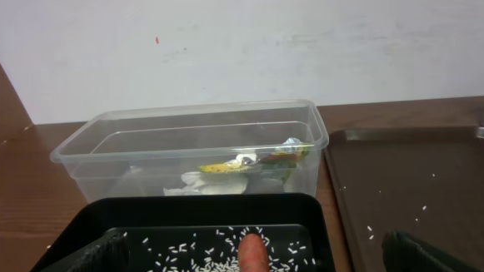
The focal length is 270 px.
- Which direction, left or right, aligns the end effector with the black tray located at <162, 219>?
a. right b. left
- b
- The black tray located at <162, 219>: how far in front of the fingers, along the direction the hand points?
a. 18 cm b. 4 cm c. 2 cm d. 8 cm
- a
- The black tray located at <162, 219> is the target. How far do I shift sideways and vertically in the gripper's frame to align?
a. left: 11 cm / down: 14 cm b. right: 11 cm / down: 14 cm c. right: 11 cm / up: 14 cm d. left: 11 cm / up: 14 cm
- a
